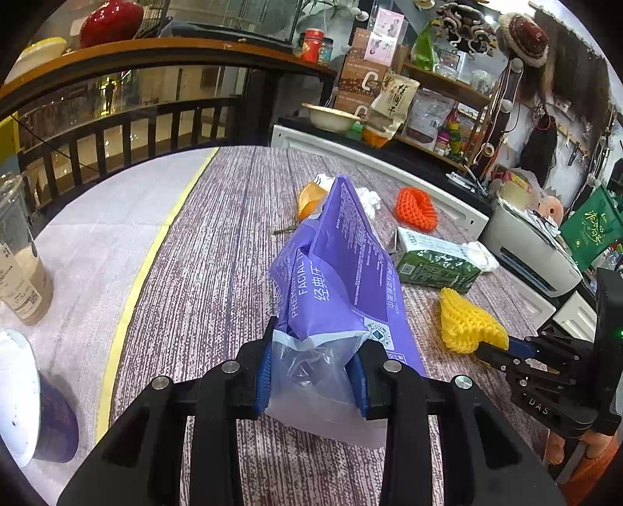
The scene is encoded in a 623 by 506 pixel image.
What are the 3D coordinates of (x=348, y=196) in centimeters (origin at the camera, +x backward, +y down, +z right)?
(-17.1, -4.8, 2.6)

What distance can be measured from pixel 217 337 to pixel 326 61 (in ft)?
3.75

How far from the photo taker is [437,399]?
62 mm

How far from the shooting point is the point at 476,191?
0.62 metres

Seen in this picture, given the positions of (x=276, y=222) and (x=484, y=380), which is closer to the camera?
(x=484, y=380)

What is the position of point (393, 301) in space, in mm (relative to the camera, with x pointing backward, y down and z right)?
(-171, 30, 61)

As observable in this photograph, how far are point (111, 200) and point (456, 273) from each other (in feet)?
1.57

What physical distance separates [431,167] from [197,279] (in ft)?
2.42

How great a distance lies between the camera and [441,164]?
0.72 metres

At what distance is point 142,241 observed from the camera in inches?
8.49

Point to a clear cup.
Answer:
[19, 265]

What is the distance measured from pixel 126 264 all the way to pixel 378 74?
1.01 m

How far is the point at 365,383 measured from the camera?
71mm

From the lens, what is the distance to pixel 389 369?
0.07 metres

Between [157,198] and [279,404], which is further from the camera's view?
[157,198]

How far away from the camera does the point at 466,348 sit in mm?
171

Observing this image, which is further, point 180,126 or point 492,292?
point 180,126

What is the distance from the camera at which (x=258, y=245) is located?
0.25m

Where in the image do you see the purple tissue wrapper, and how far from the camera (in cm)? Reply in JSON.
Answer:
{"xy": [343, 265], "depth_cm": 15.6}
